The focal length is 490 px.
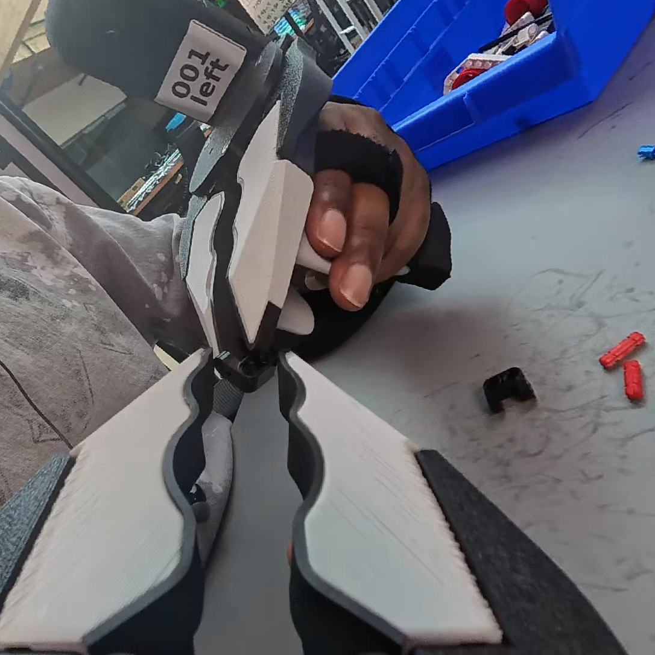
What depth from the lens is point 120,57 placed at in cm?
21.9

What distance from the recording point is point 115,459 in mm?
85

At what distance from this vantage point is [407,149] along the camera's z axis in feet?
0.828

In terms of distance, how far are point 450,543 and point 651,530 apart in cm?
10.0

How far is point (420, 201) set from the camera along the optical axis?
0.248 metres

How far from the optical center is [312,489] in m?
0.090

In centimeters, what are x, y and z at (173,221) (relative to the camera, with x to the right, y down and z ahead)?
(-15.5, -9.9, 47.9)

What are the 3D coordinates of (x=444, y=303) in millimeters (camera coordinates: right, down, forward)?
(62, -9, 296)

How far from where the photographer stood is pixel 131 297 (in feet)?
1.350

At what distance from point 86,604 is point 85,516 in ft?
0.055

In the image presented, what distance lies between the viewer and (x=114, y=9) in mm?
205

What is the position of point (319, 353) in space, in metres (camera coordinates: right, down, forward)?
(-0.009, 0.022, 0.345)

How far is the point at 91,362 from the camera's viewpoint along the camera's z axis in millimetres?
305

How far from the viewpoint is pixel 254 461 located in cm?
29.9
